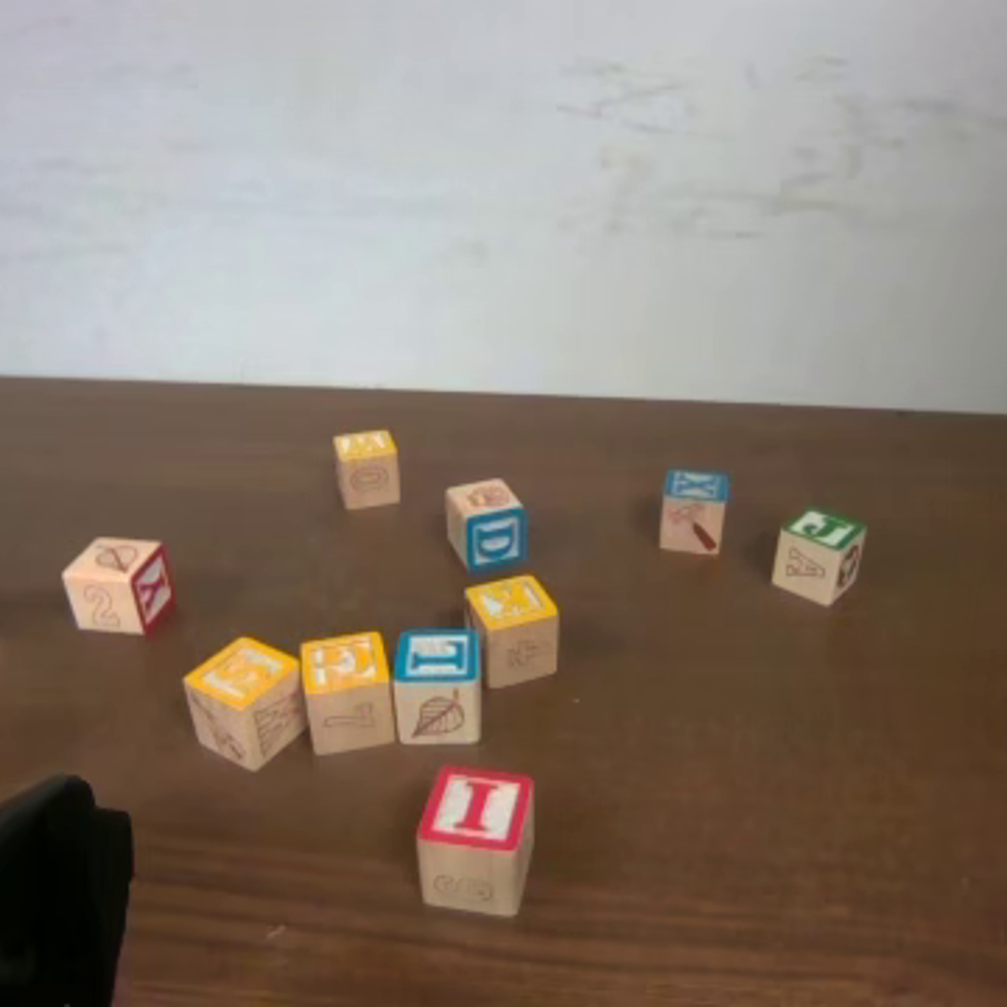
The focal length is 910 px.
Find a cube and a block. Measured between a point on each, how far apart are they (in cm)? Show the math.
Cube: pixel (241, 689), depth: about 32.0 cm
Block: pixel (474, 843), depth: about 26.6 cm
Gap across the image: about 9.3 cm
Depth gap = 32.0 - 26.6 = 5.4 cm
Straight-line distance = sqrt(gap across the image^2 + depth gap^2) = sqrt(9.3^2 + 5.4^2) = 10.8 cm
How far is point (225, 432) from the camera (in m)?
0.57
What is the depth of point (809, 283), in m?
0.58
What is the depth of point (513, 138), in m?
0.55
